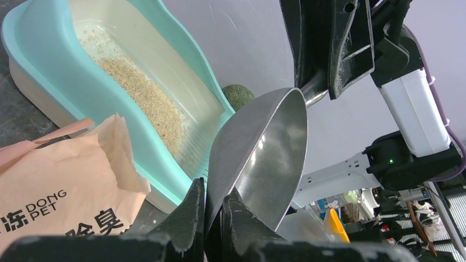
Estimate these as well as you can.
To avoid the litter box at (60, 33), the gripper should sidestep right.
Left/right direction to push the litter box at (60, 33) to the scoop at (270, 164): right.
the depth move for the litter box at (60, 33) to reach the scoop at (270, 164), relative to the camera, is closer
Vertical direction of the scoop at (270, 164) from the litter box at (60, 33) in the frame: down
